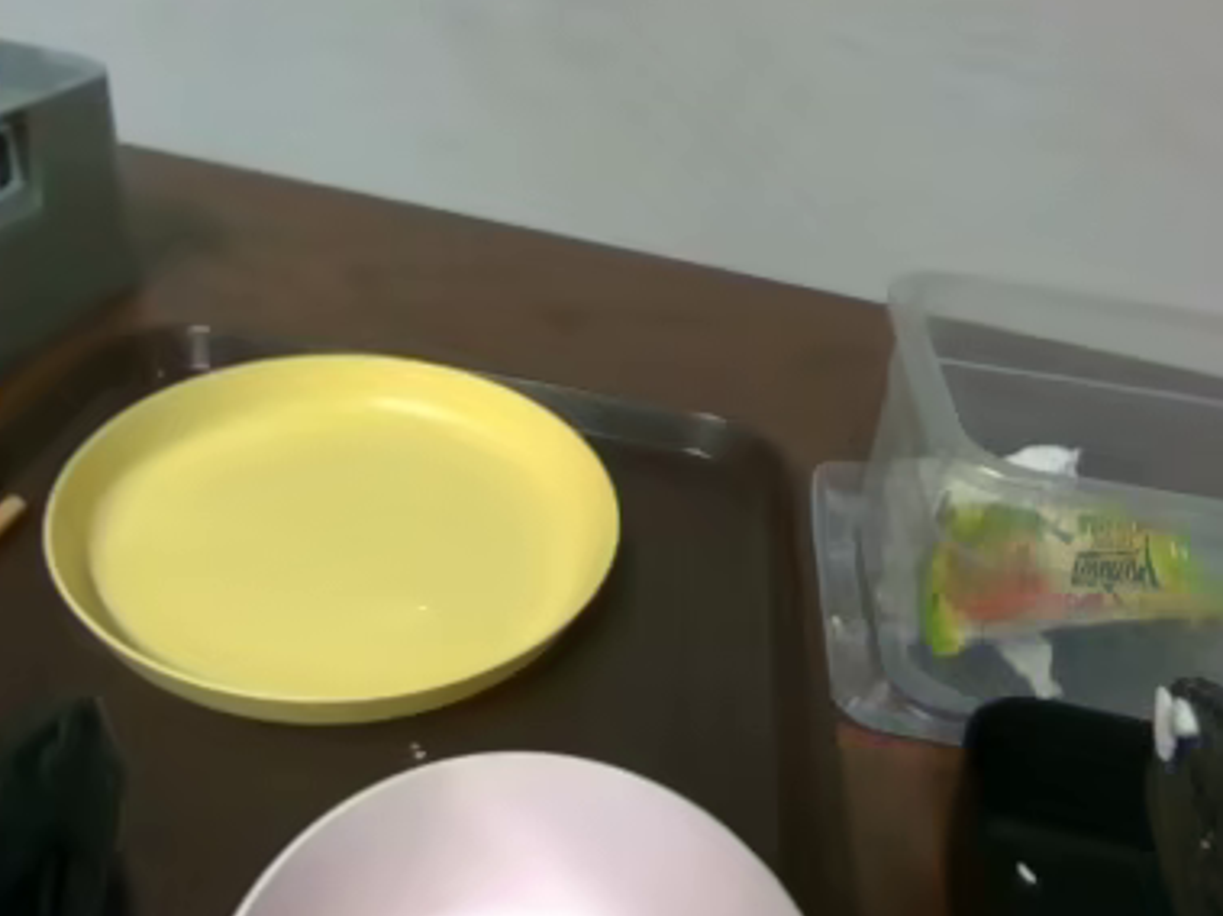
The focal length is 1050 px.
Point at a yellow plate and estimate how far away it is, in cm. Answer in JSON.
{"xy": [333, 517], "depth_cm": 37.0}
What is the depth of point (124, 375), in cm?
42.9
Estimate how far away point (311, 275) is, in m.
0.540
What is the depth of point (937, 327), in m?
0.373
